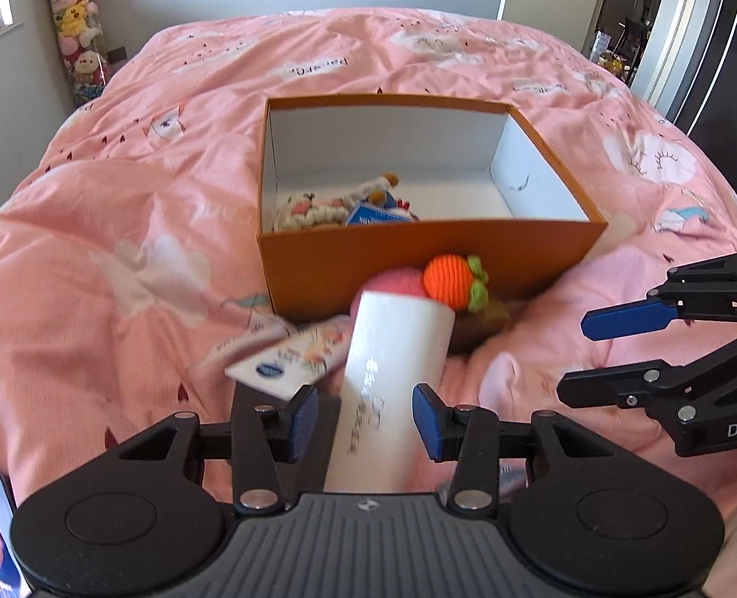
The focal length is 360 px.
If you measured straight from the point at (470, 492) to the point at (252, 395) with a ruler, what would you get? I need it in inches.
Estimated: 7.7 inches.
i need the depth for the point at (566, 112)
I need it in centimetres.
Roughly 50.7 centimetres.
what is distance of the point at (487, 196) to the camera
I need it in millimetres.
The depth is 449 millimetres.
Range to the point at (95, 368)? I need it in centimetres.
I'd estimate 19.9 centimetres.
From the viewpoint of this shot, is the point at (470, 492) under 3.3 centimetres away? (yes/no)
no
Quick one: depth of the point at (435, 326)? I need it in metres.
Maybe 0.228 metres.
